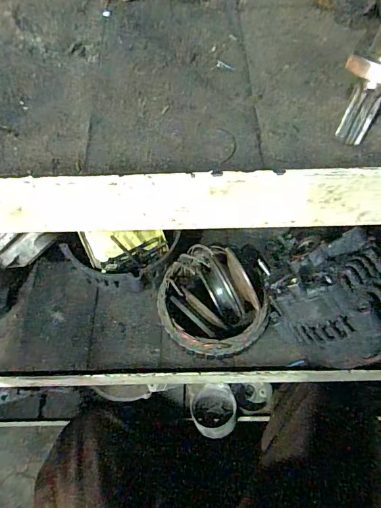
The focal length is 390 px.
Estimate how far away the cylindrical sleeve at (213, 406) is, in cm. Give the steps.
Opposite edges: (213, 383), (213, 439)
True span ≈ 10.0 cm
Span in pixels = 439 − 383 = 56 px
Depth = focal length × true span ÷ span in pixels = 390 × 10.0 ÷ 56 = 69.6 cm
